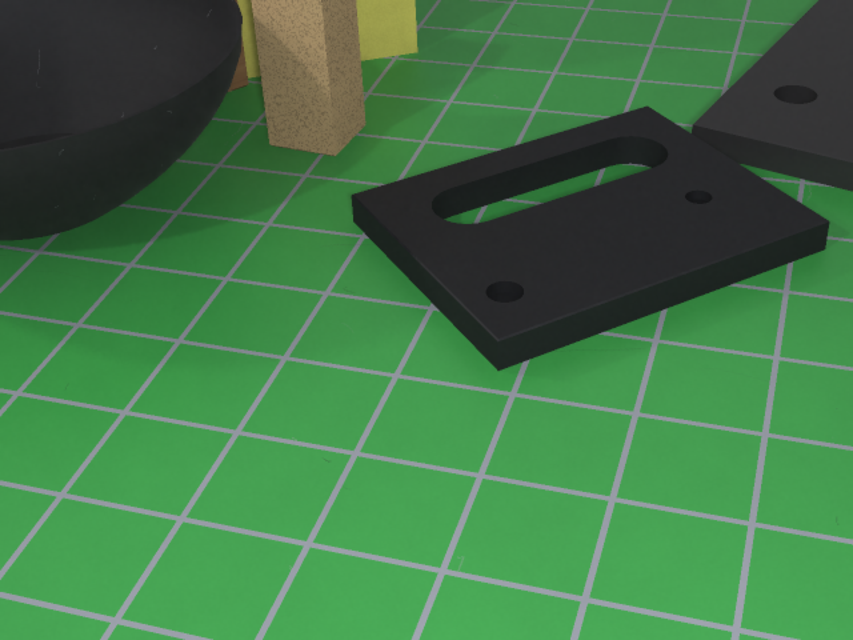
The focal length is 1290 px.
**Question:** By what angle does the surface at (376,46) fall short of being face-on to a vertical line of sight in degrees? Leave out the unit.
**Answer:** 90

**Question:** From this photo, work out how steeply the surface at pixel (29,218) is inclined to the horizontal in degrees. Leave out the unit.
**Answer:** 47

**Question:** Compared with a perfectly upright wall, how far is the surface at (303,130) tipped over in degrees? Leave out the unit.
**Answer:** 0

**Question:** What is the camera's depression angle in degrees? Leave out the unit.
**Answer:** 36

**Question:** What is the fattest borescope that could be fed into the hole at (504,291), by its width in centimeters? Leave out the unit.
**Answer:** 1

